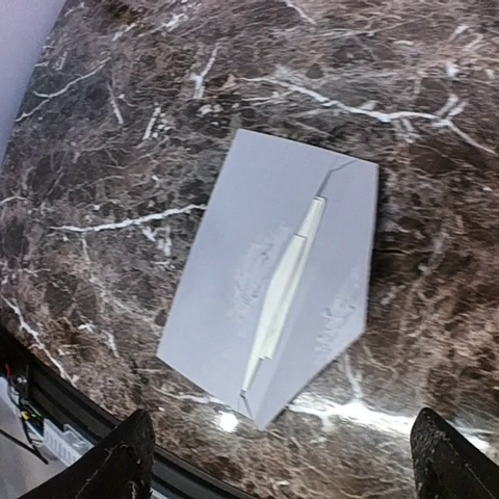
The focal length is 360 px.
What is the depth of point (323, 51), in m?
0.277
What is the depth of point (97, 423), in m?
0.338
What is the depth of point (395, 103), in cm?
24.8
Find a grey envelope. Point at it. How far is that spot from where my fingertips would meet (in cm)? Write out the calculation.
Where the fingertips would meet: at (282, 431), depth ≈ 9.4 cm
Grey envelope: at (273, 177), depth ≈ 27.8 cm
Forward = object depth - fingertip depth = 27.8 - 9.4 = 18.4 cm
Right of the fingertips ≈ -0.6 cm
Down from the fingertips ≈ -11.0 cm
Distance = √(forward² + right² + down²) = √(18.4² + (-0.6)² + (-11.0)²) = 21.4 cm
